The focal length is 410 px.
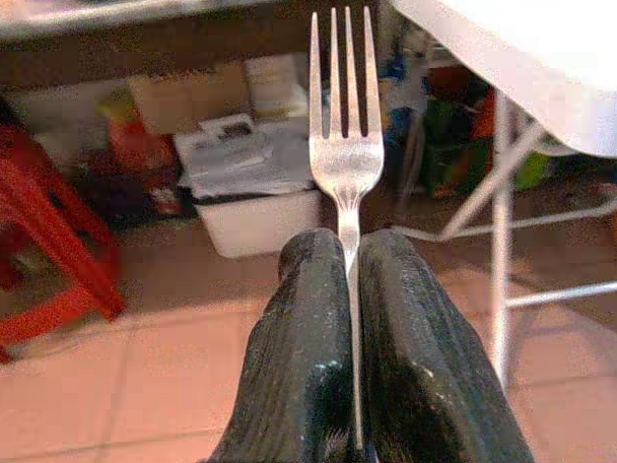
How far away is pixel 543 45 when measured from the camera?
307 mm

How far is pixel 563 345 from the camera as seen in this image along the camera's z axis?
887 mm

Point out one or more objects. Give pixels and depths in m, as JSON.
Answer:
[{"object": "fork", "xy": [345, 154], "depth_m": 0.119}]

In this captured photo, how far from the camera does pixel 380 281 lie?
0.073m

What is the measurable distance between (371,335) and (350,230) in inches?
1.57

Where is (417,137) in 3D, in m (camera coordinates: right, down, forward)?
(0.280, -0.241, 1.056)

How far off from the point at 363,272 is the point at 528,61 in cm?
29.0

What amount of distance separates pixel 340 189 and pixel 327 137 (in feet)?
0.073

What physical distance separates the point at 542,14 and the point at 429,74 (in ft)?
2.249

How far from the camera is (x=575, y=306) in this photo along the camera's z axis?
0.948m

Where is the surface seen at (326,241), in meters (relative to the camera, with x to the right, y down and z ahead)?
(0.004, 0.002, 0.092)

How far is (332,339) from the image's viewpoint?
6.2cm

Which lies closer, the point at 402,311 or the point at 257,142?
the point at 402,311

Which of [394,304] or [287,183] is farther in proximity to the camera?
[287,183]

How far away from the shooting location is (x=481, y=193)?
77.7 centimetres

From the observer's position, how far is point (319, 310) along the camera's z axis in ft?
0.216

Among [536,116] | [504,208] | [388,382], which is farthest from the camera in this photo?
[504,208]

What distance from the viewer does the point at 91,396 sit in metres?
0.920
